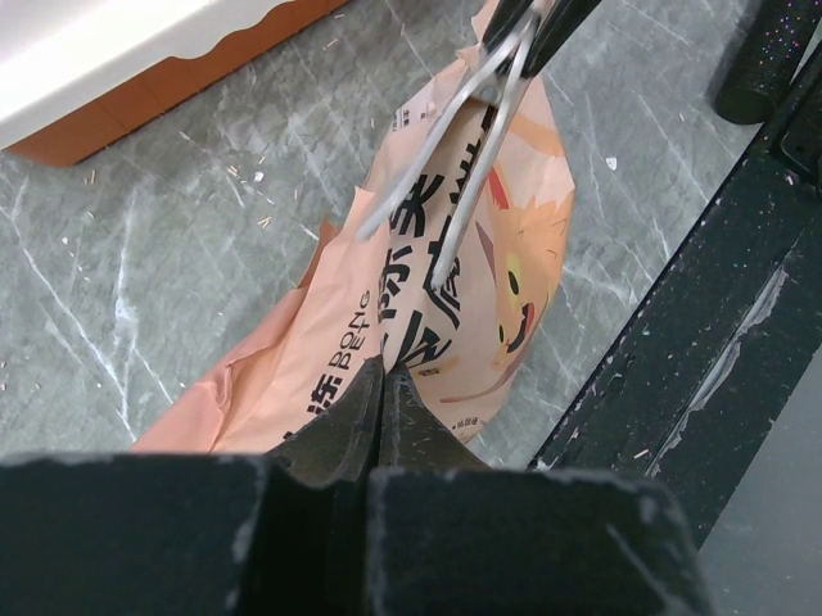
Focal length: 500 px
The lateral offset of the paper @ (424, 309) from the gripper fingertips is 1.0 centimeters to the right.
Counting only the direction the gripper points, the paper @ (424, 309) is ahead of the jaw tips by 1.0 centimeters.
